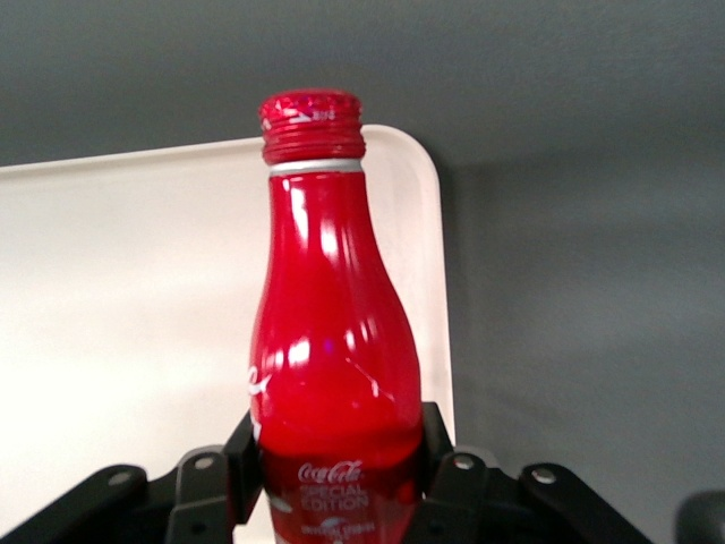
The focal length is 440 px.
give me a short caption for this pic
red coca-cola bottle in a robot gripper
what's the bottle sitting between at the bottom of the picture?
it's between the two black gripper fingers.
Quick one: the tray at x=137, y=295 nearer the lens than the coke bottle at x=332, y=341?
no
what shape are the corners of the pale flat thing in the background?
the corner you can see is rounded.
